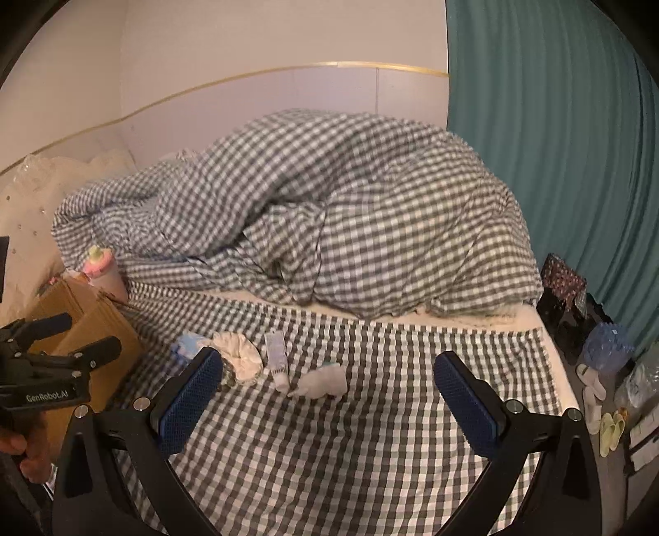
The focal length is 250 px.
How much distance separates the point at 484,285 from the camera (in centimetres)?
36.2

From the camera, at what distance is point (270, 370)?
0.357 m

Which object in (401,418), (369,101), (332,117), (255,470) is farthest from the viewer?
(369,101)

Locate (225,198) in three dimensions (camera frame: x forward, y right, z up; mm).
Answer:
(388, -177, 131)

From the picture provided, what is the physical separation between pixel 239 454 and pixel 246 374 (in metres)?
0.118

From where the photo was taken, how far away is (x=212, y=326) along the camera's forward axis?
430mm

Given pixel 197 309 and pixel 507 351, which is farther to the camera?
pixel 197 309

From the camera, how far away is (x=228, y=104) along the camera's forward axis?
104.0 cm

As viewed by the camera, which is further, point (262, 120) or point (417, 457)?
point (262, 120)

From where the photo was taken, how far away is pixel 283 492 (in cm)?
20.8

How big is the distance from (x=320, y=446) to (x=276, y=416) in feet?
0.238

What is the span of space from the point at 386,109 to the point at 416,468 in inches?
48.65

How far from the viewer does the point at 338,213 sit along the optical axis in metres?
0.380

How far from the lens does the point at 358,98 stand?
950mm

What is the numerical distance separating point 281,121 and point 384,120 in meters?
0.182

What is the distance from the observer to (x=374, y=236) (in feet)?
1.188

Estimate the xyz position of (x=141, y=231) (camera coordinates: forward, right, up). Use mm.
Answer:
(445, -419, 101)

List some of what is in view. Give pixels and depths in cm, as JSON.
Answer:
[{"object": "white tube", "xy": [277, 361], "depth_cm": 36.1}]
